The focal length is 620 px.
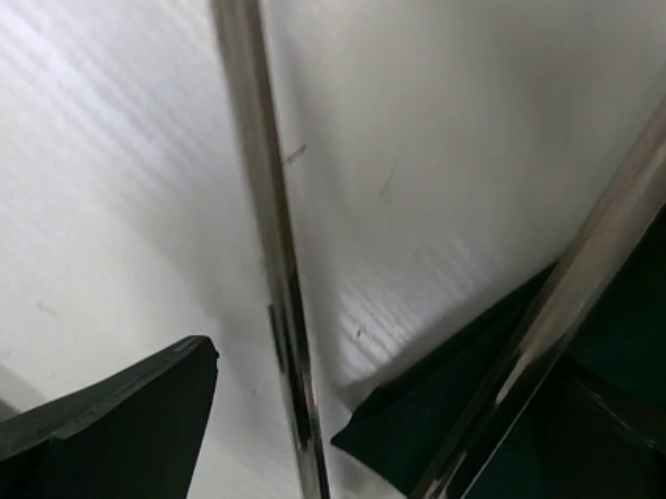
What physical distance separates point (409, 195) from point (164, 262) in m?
0.063

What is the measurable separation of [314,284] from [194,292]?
31 mm

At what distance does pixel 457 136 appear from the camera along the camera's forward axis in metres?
0.130

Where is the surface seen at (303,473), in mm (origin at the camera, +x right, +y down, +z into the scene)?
(-9, 67, 182)

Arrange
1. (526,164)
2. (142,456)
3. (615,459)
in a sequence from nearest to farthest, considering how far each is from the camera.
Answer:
(615,459), (142,456), (526,164)

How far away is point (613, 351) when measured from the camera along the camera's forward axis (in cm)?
13.9

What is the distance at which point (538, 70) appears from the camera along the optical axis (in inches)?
4.77

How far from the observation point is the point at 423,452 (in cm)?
16.1

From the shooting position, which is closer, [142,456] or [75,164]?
[142,456]

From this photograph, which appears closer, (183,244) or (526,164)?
(526,164)

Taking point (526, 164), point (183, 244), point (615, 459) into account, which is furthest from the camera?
point (183, 244)

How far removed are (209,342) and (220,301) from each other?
0.012 m

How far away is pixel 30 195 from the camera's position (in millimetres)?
153

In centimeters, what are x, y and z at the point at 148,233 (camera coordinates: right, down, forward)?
(-4.4, -0.4, 15.3)

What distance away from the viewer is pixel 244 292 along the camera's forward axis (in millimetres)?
157

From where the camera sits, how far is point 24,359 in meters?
0.178

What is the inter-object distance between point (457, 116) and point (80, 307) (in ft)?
0.357

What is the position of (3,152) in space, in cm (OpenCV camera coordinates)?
(-7.5, -2.2, 14.8)

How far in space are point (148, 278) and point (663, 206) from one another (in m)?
0.122

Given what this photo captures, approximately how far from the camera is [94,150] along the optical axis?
14.5 cm

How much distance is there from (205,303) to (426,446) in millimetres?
69

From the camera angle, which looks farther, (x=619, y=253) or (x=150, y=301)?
(x=150, y=301)

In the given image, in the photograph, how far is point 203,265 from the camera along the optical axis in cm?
15.5
